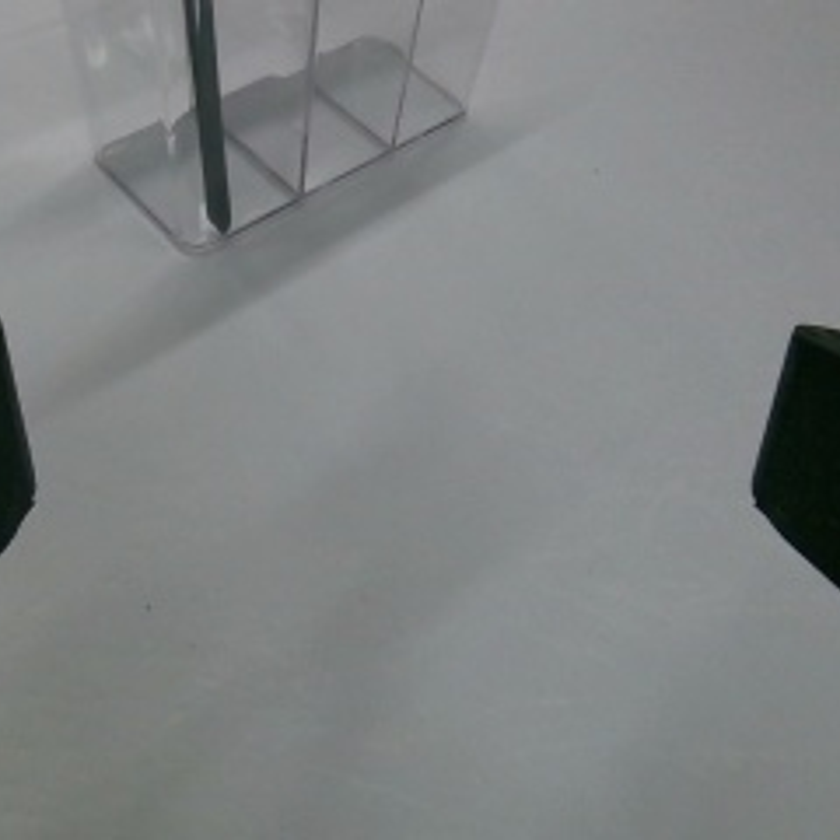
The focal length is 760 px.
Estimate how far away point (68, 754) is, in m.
0.157
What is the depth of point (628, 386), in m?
0.225
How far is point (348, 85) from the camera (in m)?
0.223
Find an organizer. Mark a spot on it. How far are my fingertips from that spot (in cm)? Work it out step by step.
Where the fingertips would meet: at (383, 387), depth ≈ 10.8 cm
Organizer: at (253, 96), depth ≈ 19.9 cm
Forward = object depth - fingertip depth = 19.9 - 10.8 = 9.1 cm
Right of the fingertips ≈ -3.0 cm
Down from the fingertips ≈ -8.0 cm
Total distance = sqrt(forward^2 + right^2 + down^2) = sqrt(9.1^2 + (-3.0)^2 + (-8.0)^2) = 12.5 cm
